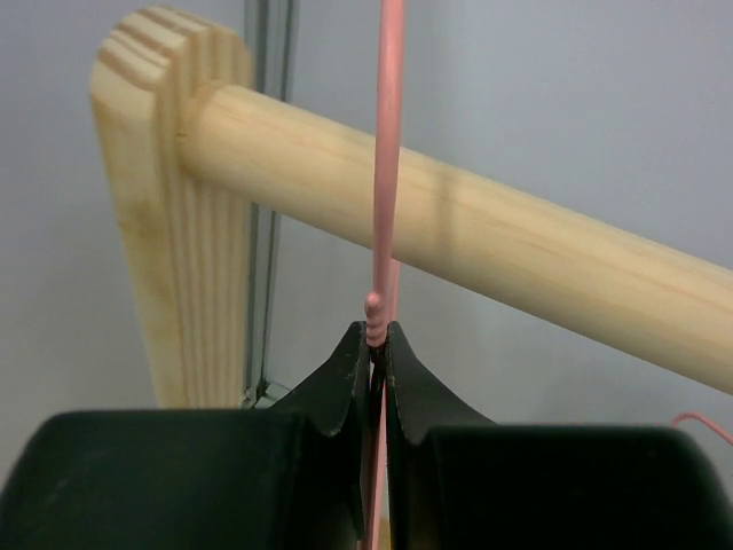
Depth-wise, the surface at (715, 73) or the surface at (331, 315): which comes first?
the surface at (715, 73)

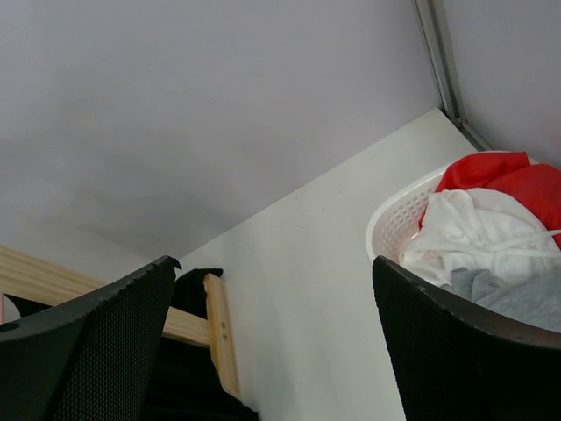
Depth-wise, the surface at (46, 153) or the surface at (132, 335): which comes first?
the surface at (132, 335)

